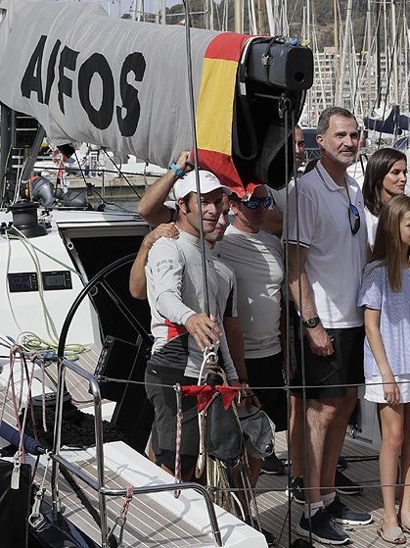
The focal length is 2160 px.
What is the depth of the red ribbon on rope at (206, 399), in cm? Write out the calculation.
Endpoints: (181, 395), (238, 395)
Physical size ≈ 23.3 cm
Size in pixels = 238 − 181 = 57 px
Distance from the camera = focal length × physical size ÷ size in pixels = 2160 × 23.3 ÷ 57 = 882.9 cm
